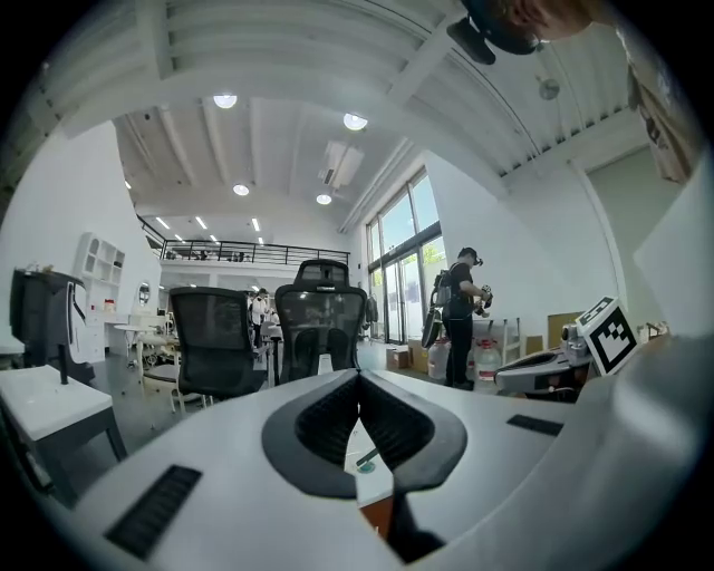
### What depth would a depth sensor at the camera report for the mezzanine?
That's 17.1 feet.

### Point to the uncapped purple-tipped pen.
I can't answer that: there isn't an uncapped purple-tipped pen in the photo.

